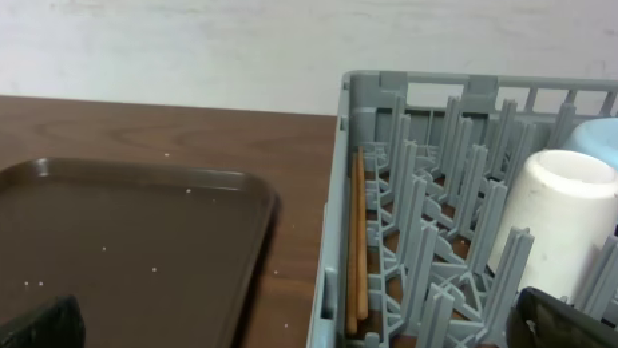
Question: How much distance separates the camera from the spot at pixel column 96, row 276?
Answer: 0.331 m

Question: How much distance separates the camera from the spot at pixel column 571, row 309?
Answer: 0.083 m

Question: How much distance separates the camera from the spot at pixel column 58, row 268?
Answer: 0.337 m

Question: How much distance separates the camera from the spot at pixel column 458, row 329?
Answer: 0.285 m

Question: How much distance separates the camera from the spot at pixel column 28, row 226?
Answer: 0.380 m

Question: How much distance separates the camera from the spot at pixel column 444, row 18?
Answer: 0.538 m

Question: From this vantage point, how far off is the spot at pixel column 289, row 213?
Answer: 0.414 m

